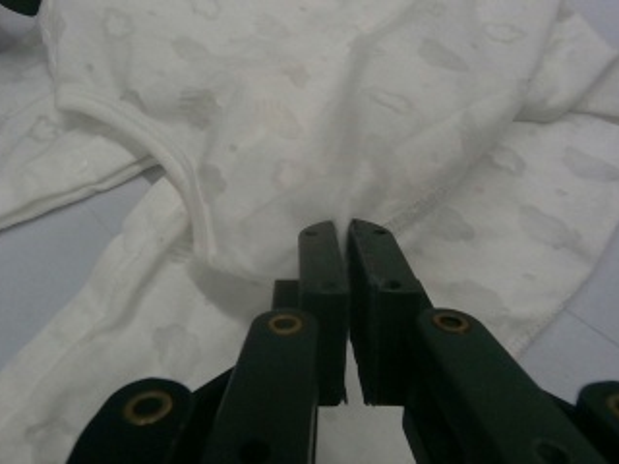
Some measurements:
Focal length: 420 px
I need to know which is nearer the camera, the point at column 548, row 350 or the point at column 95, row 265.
The point at column 548, row 350 is nearer the lens.
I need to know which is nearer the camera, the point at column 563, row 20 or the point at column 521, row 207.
The point at column 521, row 207 is nearer the lens.
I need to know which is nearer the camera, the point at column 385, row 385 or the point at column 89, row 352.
The point at column 385, row 385 is nearer the lens.
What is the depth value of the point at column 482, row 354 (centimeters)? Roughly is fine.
It's 6 cm away.
